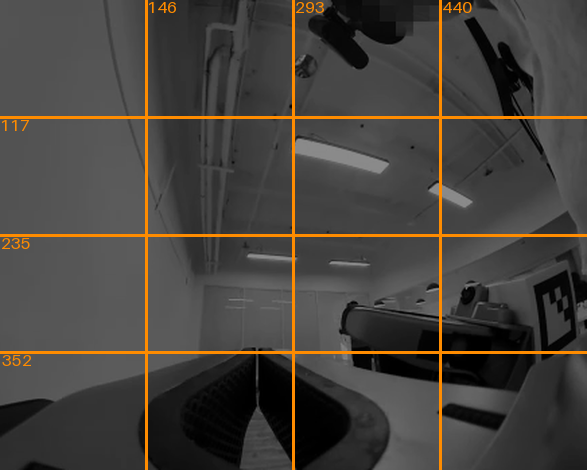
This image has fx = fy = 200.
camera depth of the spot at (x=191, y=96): 1.9 m
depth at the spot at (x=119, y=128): 0.8 m
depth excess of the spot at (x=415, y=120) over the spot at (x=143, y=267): 1.2 m
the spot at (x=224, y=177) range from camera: 2.1 m
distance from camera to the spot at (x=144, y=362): 1.3 m
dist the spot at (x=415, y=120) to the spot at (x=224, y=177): 2.7 m
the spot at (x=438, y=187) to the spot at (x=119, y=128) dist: 3.5 m
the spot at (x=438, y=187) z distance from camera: 2.7 m
